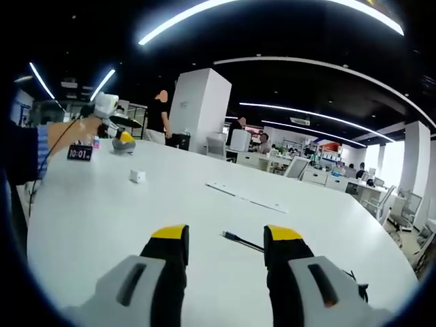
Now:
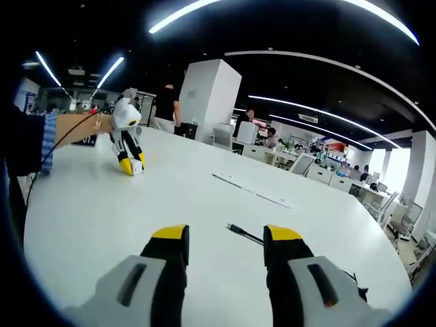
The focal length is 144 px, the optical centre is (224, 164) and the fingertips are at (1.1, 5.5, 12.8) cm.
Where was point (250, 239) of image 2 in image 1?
[245, 245]
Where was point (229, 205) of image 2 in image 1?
[224, 213]
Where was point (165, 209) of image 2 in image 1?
[161, 218]
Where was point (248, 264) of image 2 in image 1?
[245, 270]
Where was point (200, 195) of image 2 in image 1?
[195, 205]
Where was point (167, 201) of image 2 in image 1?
[163, 210]
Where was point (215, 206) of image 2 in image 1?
[210, 214]
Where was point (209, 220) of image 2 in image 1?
[204, 228]
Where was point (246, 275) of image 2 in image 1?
[243, 280]
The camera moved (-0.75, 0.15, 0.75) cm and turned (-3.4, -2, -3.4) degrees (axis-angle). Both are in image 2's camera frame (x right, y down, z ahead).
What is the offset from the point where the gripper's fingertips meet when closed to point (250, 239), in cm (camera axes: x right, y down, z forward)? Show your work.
Same point in image 1: (245, 245)
Lens distortion: too large to triangulate
Depth by eye ≈ 22.6 cm
Right of the camera ≈ 4.4 cm
Down from the camera ≈ 13.3 cm
Offset = (right, down, depth) − fingertips = (4.4, 13.3, 22.6) − (1.1, 5.5, 12.8) = (3.3, 7.8, 9.8) cm
Between the fingers? no
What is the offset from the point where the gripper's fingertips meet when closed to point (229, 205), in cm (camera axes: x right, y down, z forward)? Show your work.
Same point in image 1: (224, 213)
Lens distortion: small
With the camera's turn undone = (224, 213) rotated by (3.4, 2, 3.4) degrees = (226, 204)
Shift in x = 226 − 229 = -3 px, too small to triangulate
Depth by eye ≈ 33.3 cm
Right of the camera ≈ 1.2 cm
Down from the camera ≈ 9.8 cm
Offset = (right, down, depth) − fingertips = (1.2, 9.8, 33.3) − (1.1, 5.5, 12.8) = (0.1, 4.3, 20.5) cm
Between the fingers? no
